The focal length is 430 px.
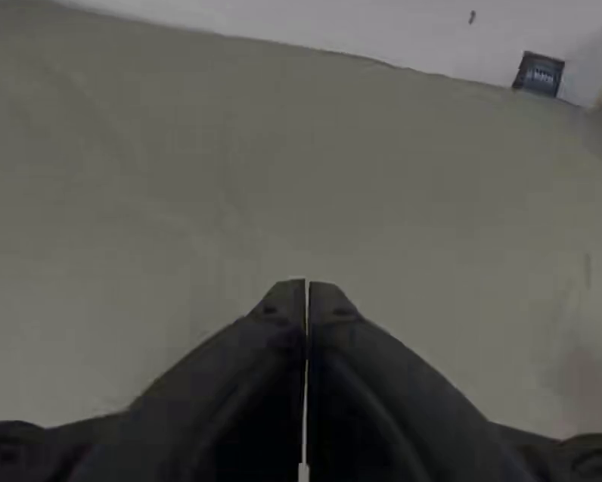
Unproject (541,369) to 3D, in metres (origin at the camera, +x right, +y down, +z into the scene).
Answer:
(0.255, 0.158, 0.423)

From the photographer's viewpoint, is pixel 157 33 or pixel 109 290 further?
pixel 157 33

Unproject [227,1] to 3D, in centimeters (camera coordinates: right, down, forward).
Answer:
(-21.0, -64.4, 103.0)

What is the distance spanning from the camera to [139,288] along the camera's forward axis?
0.412 m

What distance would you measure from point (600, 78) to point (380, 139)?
3.511 ft

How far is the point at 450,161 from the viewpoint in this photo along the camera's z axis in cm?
72.8

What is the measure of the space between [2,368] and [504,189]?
73.9 cm

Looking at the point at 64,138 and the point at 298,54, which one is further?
the point at 298,54

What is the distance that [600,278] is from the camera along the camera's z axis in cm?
54.9

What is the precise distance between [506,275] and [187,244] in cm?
39.7

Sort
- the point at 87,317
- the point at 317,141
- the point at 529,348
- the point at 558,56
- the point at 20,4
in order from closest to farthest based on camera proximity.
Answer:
the point at 87,317
the point at 529,348
the point at 317,141
the point at 20,4
the point at 558,56

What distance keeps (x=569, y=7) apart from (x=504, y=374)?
4.082ft

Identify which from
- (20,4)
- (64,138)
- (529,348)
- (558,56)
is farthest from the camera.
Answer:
(558,56)

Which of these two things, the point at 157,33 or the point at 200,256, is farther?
the point at 157,33

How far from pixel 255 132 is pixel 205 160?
12.4 cm

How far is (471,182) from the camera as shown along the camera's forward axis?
27.19 inches

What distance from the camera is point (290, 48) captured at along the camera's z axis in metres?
1.049

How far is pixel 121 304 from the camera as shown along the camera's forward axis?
39.4 cm

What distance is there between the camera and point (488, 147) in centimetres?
80.7

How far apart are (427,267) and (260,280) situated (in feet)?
0.671

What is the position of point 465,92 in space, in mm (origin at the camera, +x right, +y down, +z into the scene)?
(449, -381, 1052)

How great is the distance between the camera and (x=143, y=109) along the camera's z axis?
0.652m

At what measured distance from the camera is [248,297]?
43.6 centimetres
